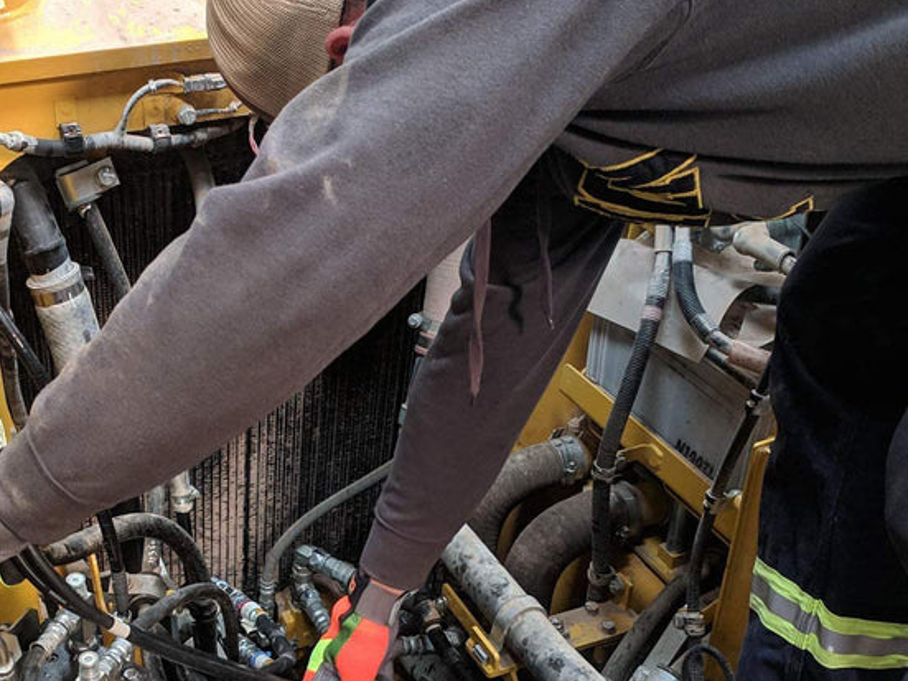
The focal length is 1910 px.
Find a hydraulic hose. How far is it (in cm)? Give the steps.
Location: (622, 417)
Opposite edges: (589, 596), (664, 226)
Size in the image = sqrt((664 - 589)^2 + (596 - 226)^2) = 378 px
Actual size: about 49.1 cm
Distance from the camera = focal length * actual size / size in the image = 1910 * 49.1 / 378 = 248.1 cm
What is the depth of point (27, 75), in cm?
213.3
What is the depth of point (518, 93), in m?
1.524
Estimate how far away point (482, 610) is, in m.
2.573
